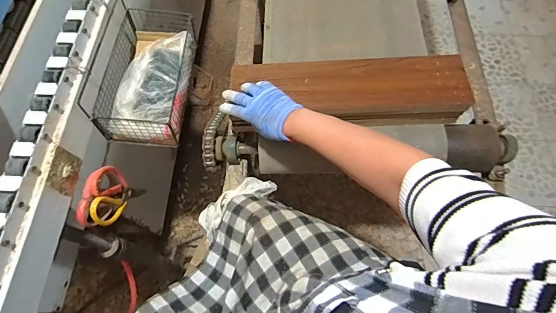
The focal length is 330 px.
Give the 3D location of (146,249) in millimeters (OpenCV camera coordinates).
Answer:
(-511, 360, 1263)

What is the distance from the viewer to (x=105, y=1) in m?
0.603

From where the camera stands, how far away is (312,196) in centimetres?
139.2

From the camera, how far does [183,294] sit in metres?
0.634

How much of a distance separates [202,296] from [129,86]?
44.1 cm

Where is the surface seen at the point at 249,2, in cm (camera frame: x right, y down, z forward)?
(-8.3, -45.9, 97.1)

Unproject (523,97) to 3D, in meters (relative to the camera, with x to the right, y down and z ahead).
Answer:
(1.273, -0.308, 1.694)

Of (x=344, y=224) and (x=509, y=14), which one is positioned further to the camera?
(x=509, y=14)

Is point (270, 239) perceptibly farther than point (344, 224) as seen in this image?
No

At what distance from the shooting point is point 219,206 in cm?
72.3

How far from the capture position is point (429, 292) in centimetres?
26.9

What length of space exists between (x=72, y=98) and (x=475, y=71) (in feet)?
3.071

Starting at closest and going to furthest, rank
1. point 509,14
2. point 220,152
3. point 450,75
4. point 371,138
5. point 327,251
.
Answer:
point 371,138, point 327,251, point 450,75, point 220,152, point 509,14

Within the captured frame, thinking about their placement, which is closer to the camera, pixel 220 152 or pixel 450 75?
pixel 450 75

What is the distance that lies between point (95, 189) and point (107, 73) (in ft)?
0.693

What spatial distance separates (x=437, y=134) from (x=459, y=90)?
0.329 ft

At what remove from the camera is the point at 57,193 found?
19.13 inches

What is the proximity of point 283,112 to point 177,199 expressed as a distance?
0.952m

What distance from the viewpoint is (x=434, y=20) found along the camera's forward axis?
6.052 feet

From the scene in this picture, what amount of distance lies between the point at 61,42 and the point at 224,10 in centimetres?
146.9

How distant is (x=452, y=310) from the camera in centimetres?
24.4

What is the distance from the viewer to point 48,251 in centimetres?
48.0

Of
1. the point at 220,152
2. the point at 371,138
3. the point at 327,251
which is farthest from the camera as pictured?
the point at 220,152
